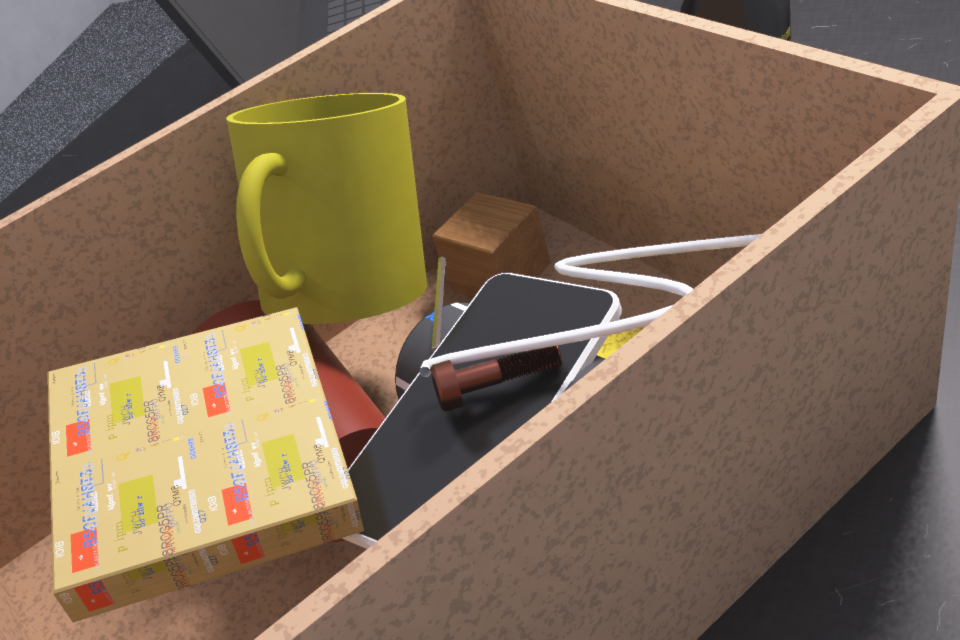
Question: Can you measure the cube at [491, 242] to the mug at [329, 205]?
Answer: 0.130 m.

Question: From where this photo was taken, how far away is the mug at [329, 205]?
Answer: 0.438 m.

Question: Camera distance of the cube at [491, 242]?
Answer: 0.543 m.

Question: Figure out the depth difference between pixel [466, 297] and the closer pixel [33, 332]
Answer: 0.115 m.

Question: What distance separates pixel [19, 257] from the camera?
Answer: 0.451 m.

Question: How far does the camera sit from pixel [340, 436]?
Answer: 0.420 m.

Question: Which sits closer to the camera, pixel [256, 335] or pixel [335, 99], in this frame?
Answer: Pixel [256, 335].

